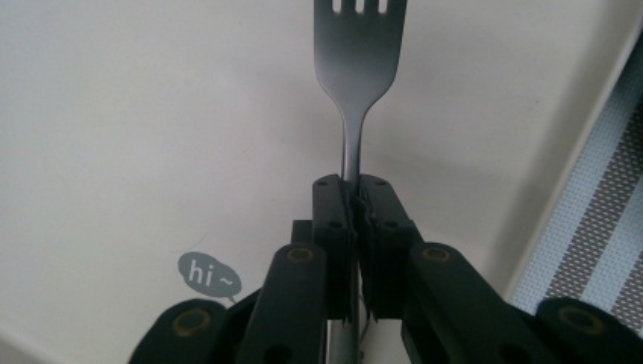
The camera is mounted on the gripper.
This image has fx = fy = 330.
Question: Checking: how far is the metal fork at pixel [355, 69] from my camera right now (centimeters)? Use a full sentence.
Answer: The depth of the metal fork at pixel [355, 69] is 9.3cm.

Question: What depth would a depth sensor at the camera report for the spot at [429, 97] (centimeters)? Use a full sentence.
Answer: In this image, the depth of the spot at [429, 97] is roughly 13.2cm.

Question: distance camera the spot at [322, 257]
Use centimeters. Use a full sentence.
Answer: The distance from the camera to the spot at [322, 257] comes out to 7.0cm.

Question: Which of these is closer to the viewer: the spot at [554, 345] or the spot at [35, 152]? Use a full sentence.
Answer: Of the spot at [554, 345] and the spot at [35, 152], the camera is closer to the spot at [554, 345].

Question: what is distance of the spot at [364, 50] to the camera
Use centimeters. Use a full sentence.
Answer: The estimated depth of the spot at [364, 50] from the camera is 9.2cm.

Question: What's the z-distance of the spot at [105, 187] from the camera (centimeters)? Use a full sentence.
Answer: Along the camera's viewing axis, the spot at [105, 187] is 16.1cm out.

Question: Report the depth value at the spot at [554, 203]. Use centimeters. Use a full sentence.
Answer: The spot at [554, 203] lies at roughly 12.8cm from the camera.

